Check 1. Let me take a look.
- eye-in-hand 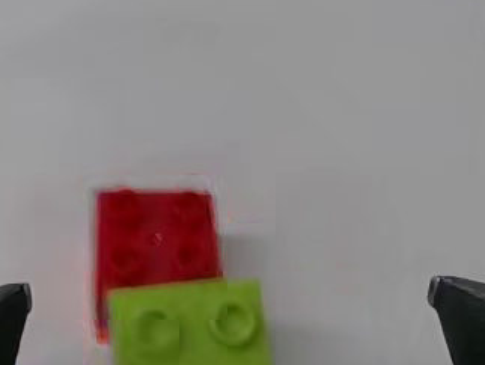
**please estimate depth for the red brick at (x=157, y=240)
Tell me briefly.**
Close to 14.0 cm.

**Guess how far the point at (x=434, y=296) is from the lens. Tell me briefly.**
It's 10.6 cm away.

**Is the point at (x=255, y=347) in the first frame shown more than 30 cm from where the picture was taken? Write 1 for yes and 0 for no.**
0

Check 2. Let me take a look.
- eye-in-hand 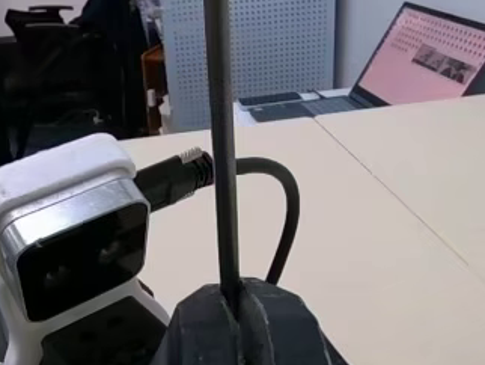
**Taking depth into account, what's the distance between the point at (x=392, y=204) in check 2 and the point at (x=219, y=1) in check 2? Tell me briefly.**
Estimated: 55.7 cm.

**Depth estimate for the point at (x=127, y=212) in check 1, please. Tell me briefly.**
14.2 cm.

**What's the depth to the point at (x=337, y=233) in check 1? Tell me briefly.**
I'd say 19.1 cm.

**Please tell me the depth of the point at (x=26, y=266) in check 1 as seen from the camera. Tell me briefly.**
The camera is 16.3 cm from the point at (x=26, y=266) in check 1.

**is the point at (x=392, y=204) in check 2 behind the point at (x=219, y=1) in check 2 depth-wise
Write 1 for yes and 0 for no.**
1

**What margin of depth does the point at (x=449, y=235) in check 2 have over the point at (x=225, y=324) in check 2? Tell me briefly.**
It's 49.2 cm deeper.

